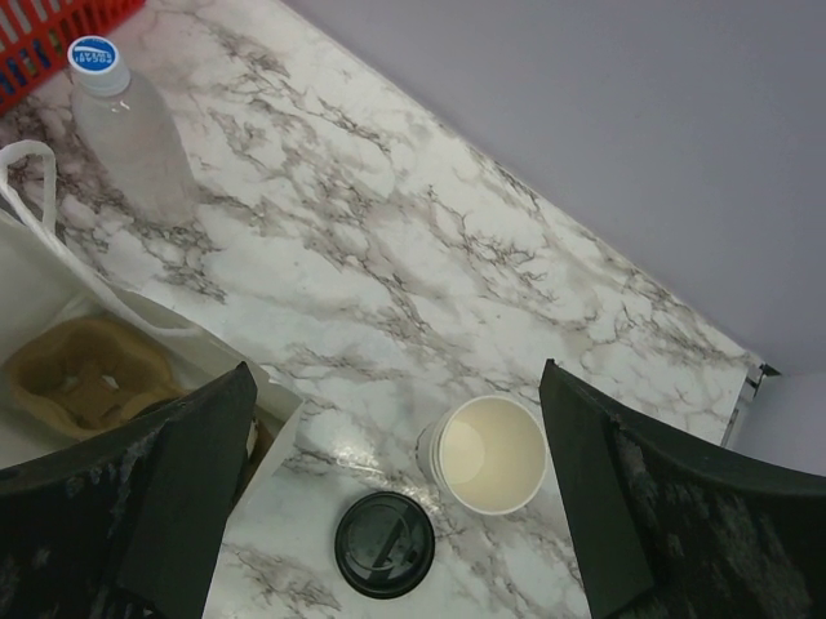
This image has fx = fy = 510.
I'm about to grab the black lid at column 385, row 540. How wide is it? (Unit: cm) 9.1
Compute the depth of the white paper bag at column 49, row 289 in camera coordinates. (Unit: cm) 38.3
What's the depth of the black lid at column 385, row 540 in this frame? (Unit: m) 0.476
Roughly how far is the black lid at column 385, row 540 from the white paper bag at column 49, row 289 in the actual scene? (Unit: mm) 355
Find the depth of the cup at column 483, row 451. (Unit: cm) 48.5
